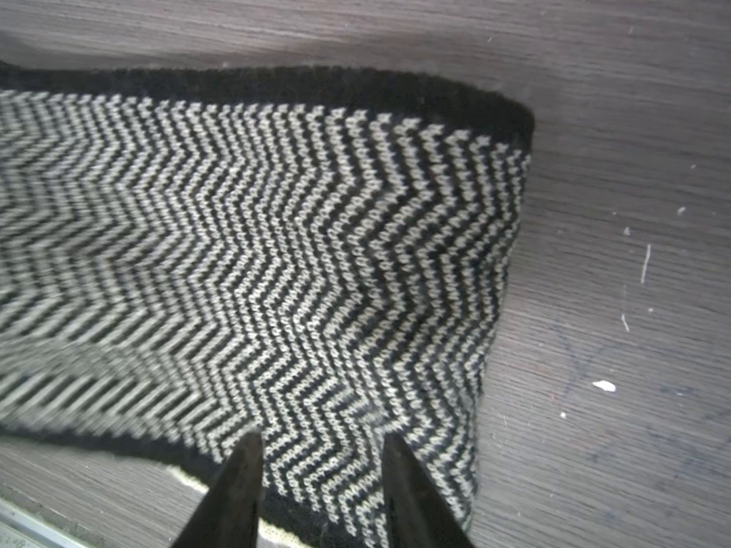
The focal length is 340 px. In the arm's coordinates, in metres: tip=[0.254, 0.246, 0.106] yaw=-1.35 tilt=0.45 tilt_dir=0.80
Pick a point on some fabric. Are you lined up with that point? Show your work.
Fabric: at (164, 260)
Where the gripper would land: (372, 358)
Gap right in the image ≈ -0.108 m
Gap up in the image ≈ 0.038 m
Image right, in the arm's axes = (cos(yaw), sin(yaw)) = (cos(-1.35), sin(-1.35)) = (0.219, -0.976)
Image up, in the arm's axes = (-sin(yaw), cos(yaw)) = (0.976, 0.219)
Move = gap right × image right + gap up × image up = -0.108 × (0.219, -0.976) + 0.038 × (0.976, 0.219) = (0.013, 0.114) m
New position = tip + move = (0.254, 0.246) + (0.013, 0.114) = (0.267, 0.360) m
Distance to move = √(0.013² + 0.114²) = 0.115 m
Lined up (within 0.02 m)? 0.115 ≥ 0.02, so no
